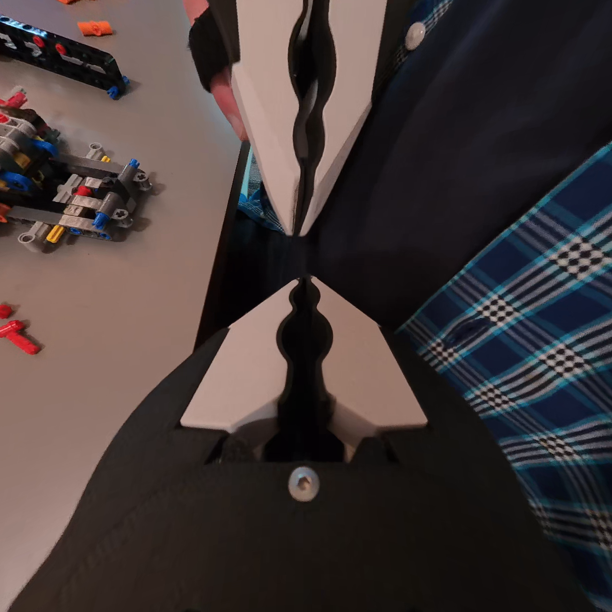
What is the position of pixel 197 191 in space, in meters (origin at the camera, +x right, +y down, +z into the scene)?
(-0.078, -0.082, 0.185)

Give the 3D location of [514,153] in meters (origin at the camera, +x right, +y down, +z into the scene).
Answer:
(0.071, -0.052, 0.087)

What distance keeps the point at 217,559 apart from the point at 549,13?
16.2 centimetres

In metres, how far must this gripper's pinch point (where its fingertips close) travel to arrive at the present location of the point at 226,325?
0.056

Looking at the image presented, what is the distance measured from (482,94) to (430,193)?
0.118ft

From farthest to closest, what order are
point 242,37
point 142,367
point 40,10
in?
point 40,10 → point 142,367 → point 242,37

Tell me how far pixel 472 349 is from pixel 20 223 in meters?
0.241

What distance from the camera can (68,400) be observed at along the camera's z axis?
0.124 meters

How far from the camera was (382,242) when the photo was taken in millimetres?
123

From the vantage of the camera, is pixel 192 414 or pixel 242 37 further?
pixel 242 37

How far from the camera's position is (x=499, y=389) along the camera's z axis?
0.304 ft

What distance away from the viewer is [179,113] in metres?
0.212

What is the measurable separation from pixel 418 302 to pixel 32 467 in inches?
7.26

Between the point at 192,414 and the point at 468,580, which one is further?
the point at 192,414

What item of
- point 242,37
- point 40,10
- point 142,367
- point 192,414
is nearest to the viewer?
point 192,414

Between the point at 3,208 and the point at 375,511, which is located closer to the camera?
the point at 375,511

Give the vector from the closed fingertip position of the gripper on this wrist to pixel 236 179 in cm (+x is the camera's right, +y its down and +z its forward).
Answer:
(-5.4, -8.3, 4.7)

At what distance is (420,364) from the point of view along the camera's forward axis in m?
0.080

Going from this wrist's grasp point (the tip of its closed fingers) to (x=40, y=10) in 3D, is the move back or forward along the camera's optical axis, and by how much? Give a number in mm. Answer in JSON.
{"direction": "forward", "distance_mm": 80}

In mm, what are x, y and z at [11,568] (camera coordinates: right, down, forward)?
(-115, 102, 100)

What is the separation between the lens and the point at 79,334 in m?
0.136

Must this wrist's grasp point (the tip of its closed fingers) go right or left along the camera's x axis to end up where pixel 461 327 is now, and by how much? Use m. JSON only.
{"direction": "right", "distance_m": 0.059}

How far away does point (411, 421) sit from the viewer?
6.4 cm

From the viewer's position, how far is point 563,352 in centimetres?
7.6

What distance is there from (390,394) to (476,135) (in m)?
0.100

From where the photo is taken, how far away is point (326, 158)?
0.110 meters

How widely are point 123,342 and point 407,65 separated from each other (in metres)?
0.193
